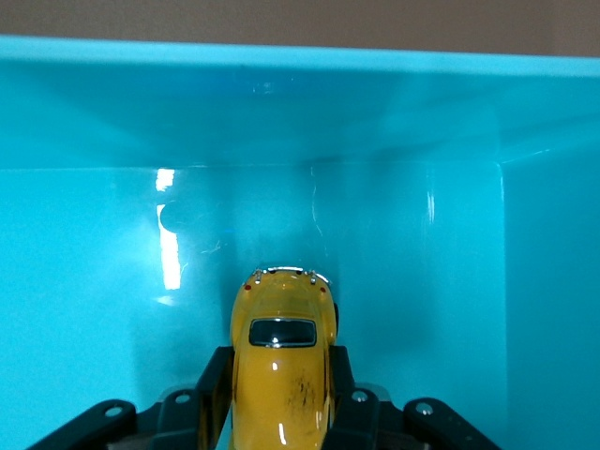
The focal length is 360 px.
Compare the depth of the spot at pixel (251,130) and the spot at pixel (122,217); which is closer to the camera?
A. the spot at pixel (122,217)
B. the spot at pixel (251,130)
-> B.
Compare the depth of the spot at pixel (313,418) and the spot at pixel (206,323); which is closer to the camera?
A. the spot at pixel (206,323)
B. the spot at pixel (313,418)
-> B.
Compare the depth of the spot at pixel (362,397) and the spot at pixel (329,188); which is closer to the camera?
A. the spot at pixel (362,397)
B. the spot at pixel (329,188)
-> A.
